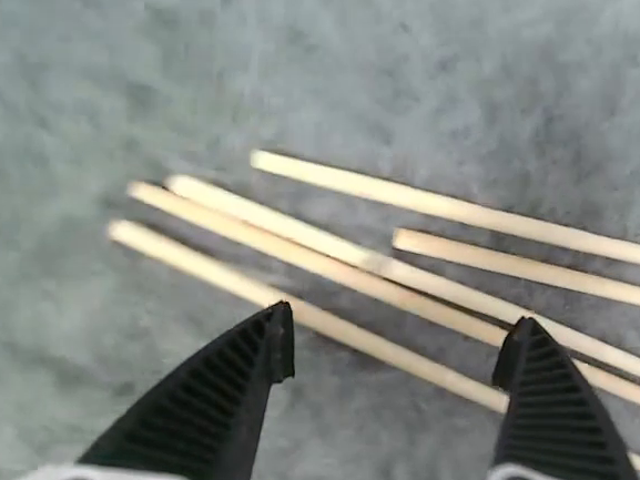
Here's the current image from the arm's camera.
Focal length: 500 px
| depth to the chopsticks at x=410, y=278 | 159 mm |
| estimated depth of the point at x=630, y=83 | 160 mm |
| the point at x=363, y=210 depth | 153 mm |
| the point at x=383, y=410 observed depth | 167 mm |
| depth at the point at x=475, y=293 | 165 mm |
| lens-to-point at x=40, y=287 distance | 140 mm |
